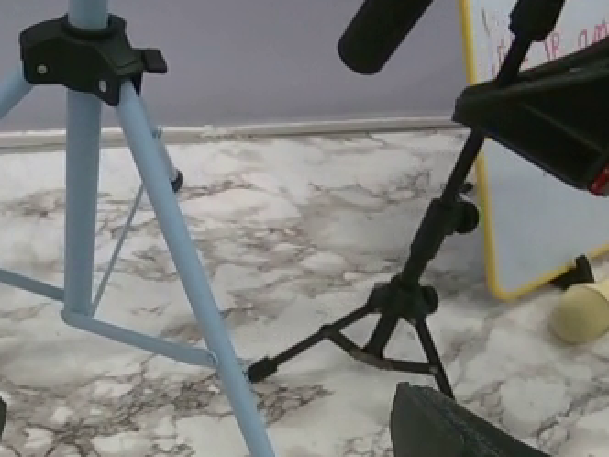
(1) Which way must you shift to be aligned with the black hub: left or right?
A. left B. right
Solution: A
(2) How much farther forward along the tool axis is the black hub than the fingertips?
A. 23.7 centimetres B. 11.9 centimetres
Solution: A
